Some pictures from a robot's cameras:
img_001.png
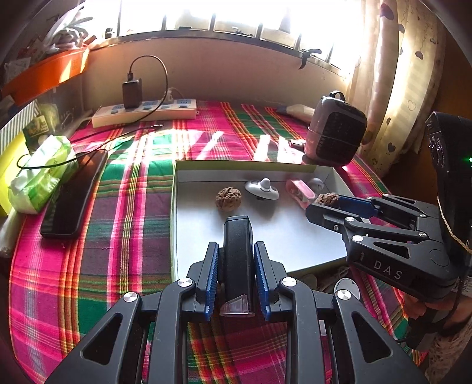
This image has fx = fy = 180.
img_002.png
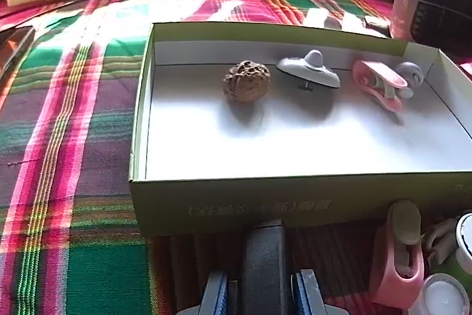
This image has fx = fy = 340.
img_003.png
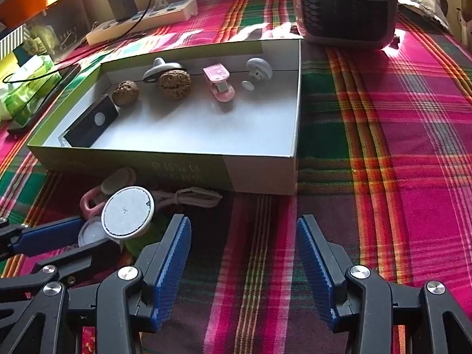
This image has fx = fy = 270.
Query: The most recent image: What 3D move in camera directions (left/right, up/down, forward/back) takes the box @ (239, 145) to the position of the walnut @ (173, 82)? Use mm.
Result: Left: 60 millimetres, up: 59 millimetres and forward: 36 millimetres.
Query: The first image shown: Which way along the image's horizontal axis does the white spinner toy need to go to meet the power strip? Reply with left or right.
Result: Left.
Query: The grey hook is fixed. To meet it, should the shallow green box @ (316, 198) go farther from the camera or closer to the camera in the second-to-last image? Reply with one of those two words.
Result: Farther.
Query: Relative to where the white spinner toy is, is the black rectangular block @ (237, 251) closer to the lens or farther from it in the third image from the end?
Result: Closer.
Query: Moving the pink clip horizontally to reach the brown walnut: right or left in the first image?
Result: Left.
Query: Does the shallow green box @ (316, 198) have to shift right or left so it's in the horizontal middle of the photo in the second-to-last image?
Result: Left.
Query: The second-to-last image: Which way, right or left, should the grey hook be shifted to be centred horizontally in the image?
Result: Left.
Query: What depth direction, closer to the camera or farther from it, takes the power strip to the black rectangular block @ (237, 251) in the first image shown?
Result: Closer.
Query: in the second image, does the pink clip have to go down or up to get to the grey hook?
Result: Up.
